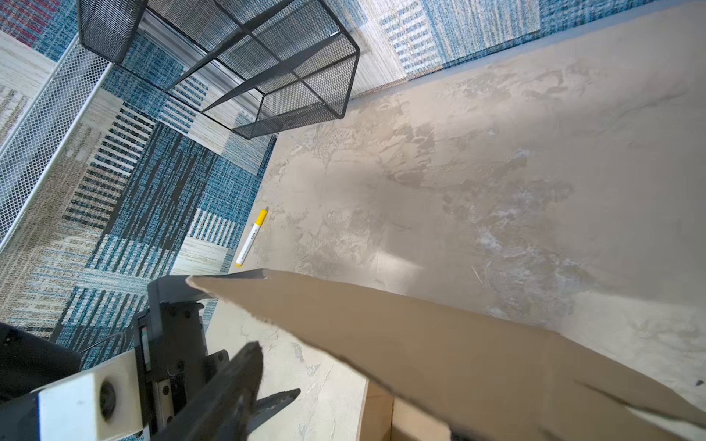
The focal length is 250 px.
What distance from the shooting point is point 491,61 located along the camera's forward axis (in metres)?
0.35

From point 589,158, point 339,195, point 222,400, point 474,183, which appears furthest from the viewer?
point 339,195

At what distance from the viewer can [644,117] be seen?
0.23 meters

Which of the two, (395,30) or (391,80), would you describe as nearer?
(395,30)

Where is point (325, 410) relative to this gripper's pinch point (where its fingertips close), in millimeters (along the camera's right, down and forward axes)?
(-31, 192, 238)

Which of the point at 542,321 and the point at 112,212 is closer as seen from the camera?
the point at 542,321

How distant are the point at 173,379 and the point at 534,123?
1.392 ft

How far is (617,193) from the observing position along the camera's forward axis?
0.22m

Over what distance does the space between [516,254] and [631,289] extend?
0.265ft

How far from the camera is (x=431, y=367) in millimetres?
83

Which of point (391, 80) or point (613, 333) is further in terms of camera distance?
point (391, 80)

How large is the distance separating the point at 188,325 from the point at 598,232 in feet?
1.22

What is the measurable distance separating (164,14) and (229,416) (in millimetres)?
647

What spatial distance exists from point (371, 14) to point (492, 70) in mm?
199

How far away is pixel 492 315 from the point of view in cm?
25.2

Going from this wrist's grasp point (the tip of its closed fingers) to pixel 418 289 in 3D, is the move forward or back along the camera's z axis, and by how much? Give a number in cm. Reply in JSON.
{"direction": "forward", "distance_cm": 21.4}

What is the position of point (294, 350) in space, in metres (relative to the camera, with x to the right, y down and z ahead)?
(-0.088, 0.200, 0.402)

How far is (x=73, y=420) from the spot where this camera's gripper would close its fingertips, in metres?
0.14

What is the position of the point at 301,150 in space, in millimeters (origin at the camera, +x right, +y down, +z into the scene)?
(-114, -149, 594)

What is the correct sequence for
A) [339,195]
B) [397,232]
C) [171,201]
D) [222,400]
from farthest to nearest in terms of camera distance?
[171,201] > [339,195] > [397,232] > [222,400]

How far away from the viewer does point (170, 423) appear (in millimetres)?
60

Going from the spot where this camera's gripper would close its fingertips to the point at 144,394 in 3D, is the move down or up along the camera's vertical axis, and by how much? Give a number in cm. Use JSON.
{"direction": "down", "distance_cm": 7.0}

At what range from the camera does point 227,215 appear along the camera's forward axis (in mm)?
682

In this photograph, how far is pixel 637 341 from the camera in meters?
0.19

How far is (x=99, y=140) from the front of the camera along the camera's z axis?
0.49 metres

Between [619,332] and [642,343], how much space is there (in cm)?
1.3

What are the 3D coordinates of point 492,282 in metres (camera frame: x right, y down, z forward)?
(0.151, 0.064, 0.262)
